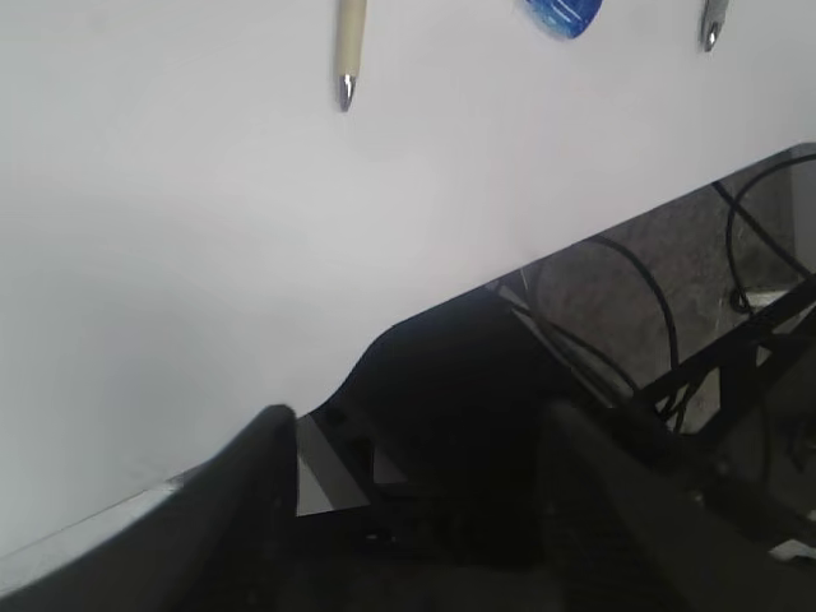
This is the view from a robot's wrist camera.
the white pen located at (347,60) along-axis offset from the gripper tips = 8.5 in
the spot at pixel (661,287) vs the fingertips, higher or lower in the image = higher
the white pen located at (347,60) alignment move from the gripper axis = left by 1.3 in; up by 2.6 in
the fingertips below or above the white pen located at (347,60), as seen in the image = below
